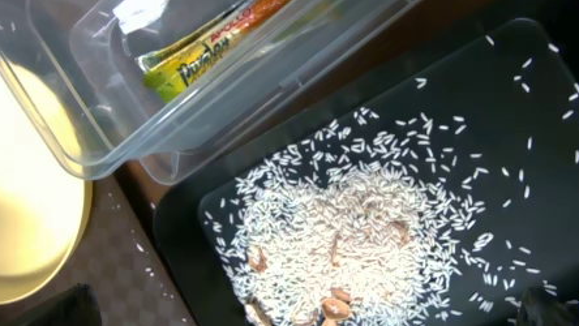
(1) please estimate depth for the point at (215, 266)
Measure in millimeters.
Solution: That's 292 mm.
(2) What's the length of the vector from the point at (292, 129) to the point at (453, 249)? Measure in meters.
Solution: Around 0.123 m, point to point.
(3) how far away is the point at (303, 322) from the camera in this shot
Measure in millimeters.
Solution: That's 279 mm.
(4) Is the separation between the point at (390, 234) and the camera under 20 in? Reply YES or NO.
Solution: YES.
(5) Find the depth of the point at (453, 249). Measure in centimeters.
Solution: Around 25.2 cm.
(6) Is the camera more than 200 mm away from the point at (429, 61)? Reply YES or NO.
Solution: YES.
